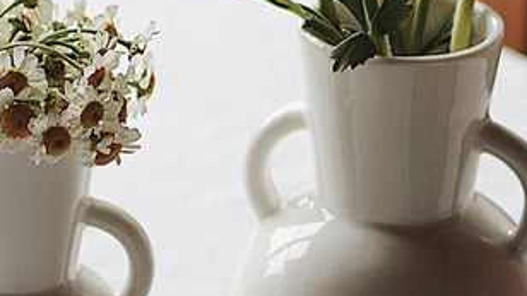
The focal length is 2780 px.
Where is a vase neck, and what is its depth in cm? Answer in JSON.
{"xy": [401, 127], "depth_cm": 90.4}
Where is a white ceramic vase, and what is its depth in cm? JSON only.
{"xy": [394, 281], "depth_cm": 91.1}
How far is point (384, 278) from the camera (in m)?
0.912
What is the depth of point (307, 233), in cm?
92.8
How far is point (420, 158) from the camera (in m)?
0.909
